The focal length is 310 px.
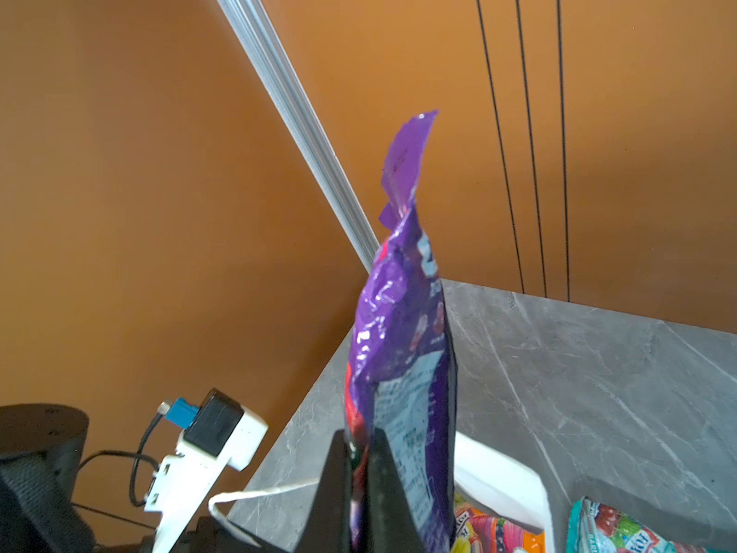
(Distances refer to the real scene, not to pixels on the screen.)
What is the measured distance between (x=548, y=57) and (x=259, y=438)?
435 millimetres

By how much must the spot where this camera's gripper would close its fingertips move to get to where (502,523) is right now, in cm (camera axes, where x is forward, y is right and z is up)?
(25.5, 15.0, -20.4)

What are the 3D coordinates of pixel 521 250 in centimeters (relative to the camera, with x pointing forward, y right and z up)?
(53.6, 26.0, 4.2)

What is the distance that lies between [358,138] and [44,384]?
1.854 ft

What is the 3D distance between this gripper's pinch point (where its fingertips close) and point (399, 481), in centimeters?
2.5

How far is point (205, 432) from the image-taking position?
20.3cm

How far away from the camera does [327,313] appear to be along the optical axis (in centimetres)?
72.0

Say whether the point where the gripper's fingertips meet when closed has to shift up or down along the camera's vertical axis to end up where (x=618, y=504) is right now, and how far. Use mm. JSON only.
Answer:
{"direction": "down", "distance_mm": 198}

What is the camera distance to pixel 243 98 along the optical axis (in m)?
0.505

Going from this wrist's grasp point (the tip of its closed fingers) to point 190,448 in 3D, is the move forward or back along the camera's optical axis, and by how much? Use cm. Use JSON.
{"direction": "forward", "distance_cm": 10.5}

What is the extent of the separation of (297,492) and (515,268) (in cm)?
53.1

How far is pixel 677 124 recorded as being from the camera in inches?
12.43

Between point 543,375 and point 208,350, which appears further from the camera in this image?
point 208,350

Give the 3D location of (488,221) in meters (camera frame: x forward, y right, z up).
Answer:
(0.529, 0.203, 0.088)

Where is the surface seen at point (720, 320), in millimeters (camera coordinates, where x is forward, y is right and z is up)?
(434, 472, -55)

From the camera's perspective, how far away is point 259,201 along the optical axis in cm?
55.6

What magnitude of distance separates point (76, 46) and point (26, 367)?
37.2 cm

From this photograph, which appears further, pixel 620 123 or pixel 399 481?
pixel 620 123

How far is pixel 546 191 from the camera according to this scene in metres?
0.438

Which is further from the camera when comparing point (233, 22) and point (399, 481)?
point (233, 22)

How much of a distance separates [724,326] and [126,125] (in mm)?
845

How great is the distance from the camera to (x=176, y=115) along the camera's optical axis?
44.2 cm

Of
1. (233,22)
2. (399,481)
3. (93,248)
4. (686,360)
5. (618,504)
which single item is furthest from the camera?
(233,22)

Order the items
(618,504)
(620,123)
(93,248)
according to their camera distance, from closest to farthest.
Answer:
(620,123) → (618,504) → (93,248)

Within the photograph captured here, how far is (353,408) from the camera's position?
8.2 centimetres

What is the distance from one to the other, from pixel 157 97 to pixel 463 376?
62.2cm

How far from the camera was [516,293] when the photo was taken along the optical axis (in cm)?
61.4
